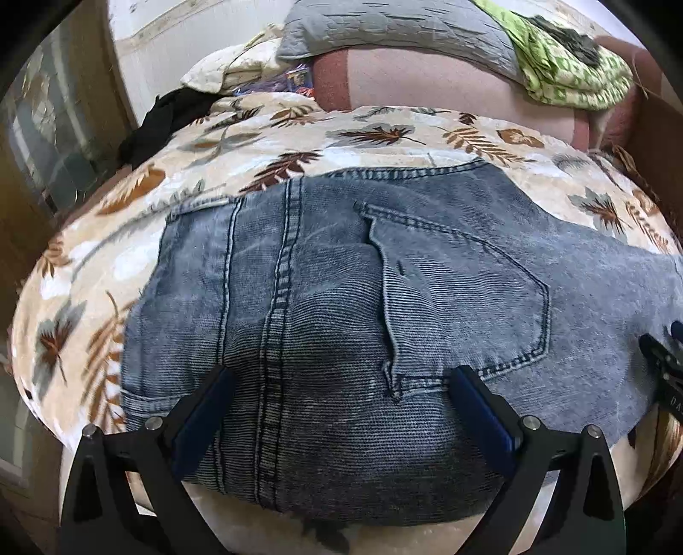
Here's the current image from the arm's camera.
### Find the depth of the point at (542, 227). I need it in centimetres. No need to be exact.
~19 centimetres

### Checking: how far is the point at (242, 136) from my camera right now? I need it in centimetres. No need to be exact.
~40 centimetres

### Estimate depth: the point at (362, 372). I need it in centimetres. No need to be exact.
~10 centimetres

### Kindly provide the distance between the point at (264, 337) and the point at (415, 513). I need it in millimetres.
~100 millimetres

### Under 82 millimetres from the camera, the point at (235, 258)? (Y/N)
N

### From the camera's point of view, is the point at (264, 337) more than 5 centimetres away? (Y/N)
Y

